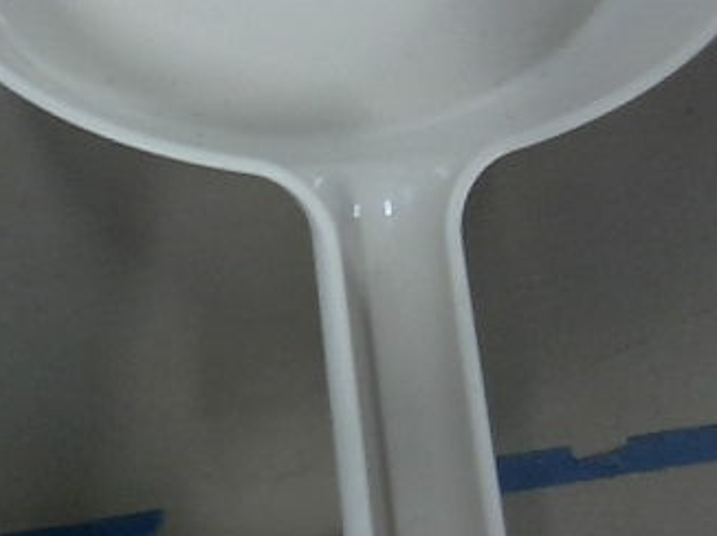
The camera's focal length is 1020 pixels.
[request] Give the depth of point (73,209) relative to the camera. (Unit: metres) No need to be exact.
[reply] 0.27
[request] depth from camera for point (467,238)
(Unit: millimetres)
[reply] 284
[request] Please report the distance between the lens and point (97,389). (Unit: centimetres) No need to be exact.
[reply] 27
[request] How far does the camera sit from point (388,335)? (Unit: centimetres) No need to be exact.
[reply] 21
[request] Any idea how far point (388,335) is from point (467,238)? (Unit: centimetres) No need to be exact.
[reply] 8
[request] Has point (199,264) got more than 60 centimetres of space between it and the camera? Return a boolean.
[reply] false
